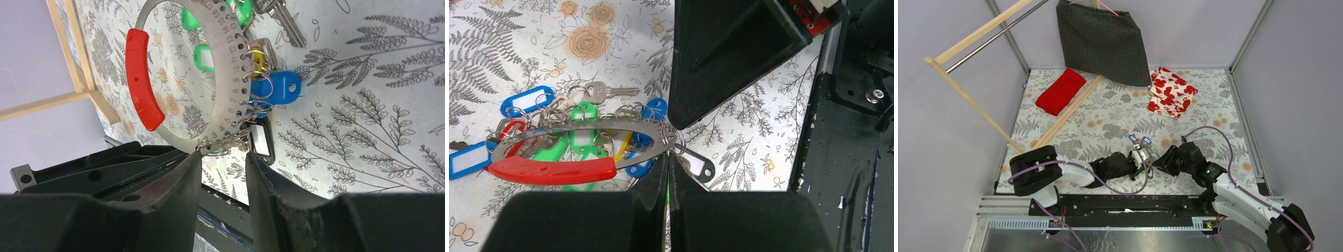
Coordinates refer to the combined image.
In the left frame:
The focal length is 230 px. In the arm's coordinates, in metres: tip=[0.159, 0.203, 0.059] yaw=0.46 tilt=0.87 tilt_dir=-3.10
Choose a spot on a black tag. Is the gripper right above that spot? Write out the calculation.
Black tag: pixel (261, 141)
Spot straight below the gripper: (275, 125)
Offset right in the image ≈ -0.009 m
Offset up in the image ≈ -0.019 m
Image right, in the arm's axes = (cos(yaw), sin(yaw)) = (cos(0.46), sin(0.46)) = (0.896, 0.444)
Image up, in the arm's axes = (-sin(yaw), cos(yaw)) = (-0.444, 0.896)
Move = offset right × image right + offset up × image up = -0.009 × (0.896, 0.444) + (-0.019) × (-0.444, 0.896) = (0.000, -0.021) m
New position = tip + move = (0.159, 0.203) + (0.000, -0.021) = (0.159, 0.182) m
Distance to move = √(0.000² + (-0.021)²) = 0.021 m
Lined up (within 0.02 m)? 0.021 ≥ 0.02, so no
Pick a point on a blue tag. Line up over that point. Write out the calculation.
Blue tag: pixel (280, 86)
Spot straight below the gripper: (275, 125)
Offset right in the image ≈ 0.008 m
Offset up in the image ≈ 0.039 m
Image right, in the arm's axes = (cos(yaw), sin(yaw)) = (cos(0.46), sin(0.46)) = (0.896, 0.444)
Image up, in the arm's axes = (-sin(yaw), cos(yaw)) = (-0.444, 0.896)
Move = offset right × image right + offset up × image up = 0.008 × (0.896, 0.444) + 0.039 × (-0.444, 0.896) = (-0.010, 0.038) m
New position = tip + move = (0.159, 0.203) + (-0.010, 0.038) = (0.149, 0.241) m
Distance to move = √((-0.010)² + 0.038²) = 0.039 m
Lined up already (within 0.02 m)? 0.039 ≥ 0.02, so no
